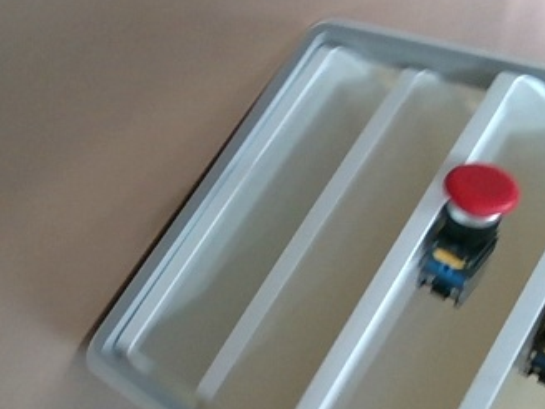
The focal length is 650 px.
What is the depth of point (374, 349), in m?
0.345
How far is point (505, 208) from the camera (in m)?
0.326
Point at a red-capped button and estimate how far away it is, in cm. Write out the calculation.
Position in the image: (482, 190)
Edge pixels: (446, 190), (519, 190)
Size in pixels = 519 − 446 = 73 px
True size ≈ 3.7 cm
Distance from the camera = focal length × true size ÷ size in pixels = 650 × 3.7 ÷ 73 = 32.9 cm
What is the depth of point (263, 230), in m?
0.418
